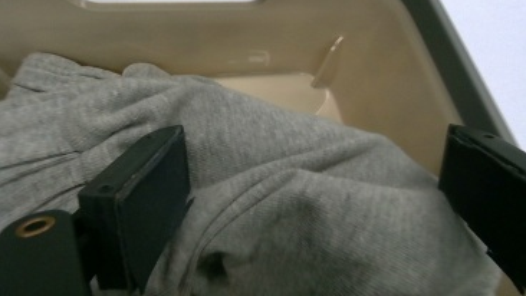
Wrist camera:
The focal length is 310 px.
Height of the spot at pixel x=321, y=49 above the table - 1.0 in
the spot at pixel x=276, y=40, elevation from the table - 1.1 in
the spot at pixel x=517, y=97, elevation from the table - 0.0 in
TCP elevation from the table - 2.2 in
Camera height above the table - 6.2 in
